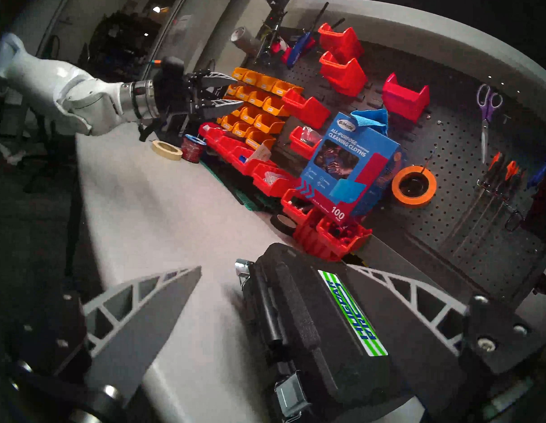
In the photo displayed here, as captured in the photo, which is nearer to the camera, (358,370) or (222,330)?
(358,370)

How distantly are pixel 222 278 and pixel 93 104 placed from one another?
0.40 m

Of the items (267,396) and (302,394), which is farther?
(267,396)

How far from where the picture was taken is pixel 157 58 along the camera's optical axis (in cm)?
184.7

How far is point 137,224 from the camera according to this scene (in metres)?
0.39

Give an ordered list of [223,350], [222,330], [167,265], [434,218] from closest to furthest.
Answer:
[223,350] → [222,330] → [167,265] → [434,218]

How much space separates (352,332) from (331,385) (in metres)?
0.09

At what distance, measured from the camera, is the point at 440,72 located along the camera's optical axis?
552mm

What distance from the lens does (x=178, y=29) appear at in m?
1.61

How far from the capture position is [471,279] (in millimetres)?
499

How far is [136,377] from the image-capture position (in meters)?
0.06

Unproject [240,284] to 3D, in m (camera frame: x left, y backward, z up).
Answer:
(0.062, -0.403, -0.136)

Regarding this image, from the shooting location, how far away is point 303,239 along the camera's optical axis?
0.70 meters

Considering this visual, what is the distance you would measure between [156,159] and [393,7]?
44.83 inches

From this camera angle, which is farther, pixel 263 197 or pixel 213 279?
pixel 263 197

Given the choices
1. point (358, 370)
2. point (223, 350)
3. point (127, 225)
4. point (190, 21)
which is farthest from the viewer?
point (190, 21)

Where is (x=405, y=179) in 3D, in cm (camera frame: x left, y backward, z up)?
(-37.5, -58.7, 9.0)

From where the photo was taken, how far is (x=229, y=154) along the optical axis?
0.81 meters

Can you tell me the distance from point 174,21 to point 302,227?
2.29m

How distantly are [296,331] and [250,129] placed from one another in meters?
0.84

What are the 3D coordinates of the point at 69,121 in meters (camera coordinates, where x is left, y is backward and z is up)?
(0.383, -0.337, 0.168)

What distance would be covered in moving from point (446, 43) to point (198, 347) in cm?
112.9

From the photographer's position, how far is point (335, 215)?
1.810ft
